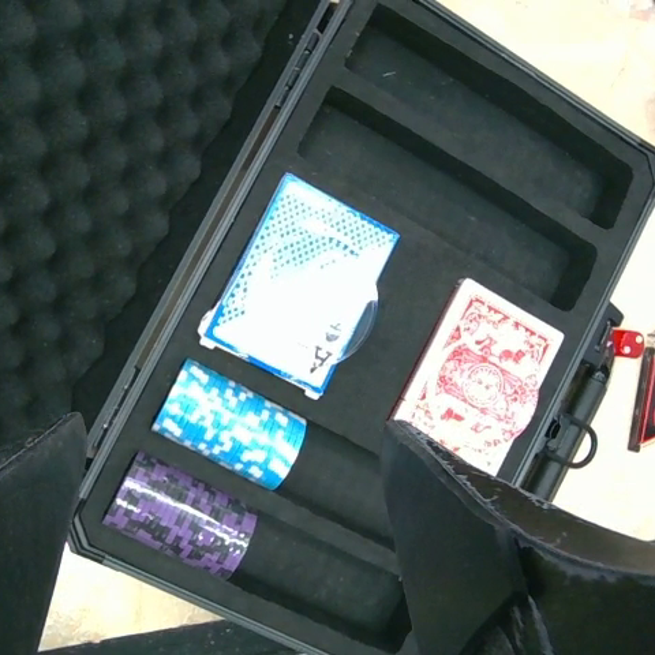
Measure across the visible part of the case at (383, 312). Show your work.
True size ~ 33.1 cm
Opposite edges: (219, 614), (521, 60)
Size in pixels = sqrt((521 - 219)**2 + (614 - 60)**2) = 631 px
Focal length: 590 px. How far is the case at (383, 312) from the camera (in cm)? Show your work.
Depth = focal length * true size / size in pixels = 590 * 33.1 / 631 = 30.9 cm
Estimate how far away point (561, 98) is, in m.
0.320
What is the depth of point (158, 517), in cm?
27.5
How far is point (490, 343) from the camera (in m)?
0.303
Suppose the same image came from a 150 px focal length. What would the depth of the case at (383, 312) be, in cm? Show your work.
Depth = focal length * true size / size in pixels = 150 * 33.1 / 631 = 7.9 cm
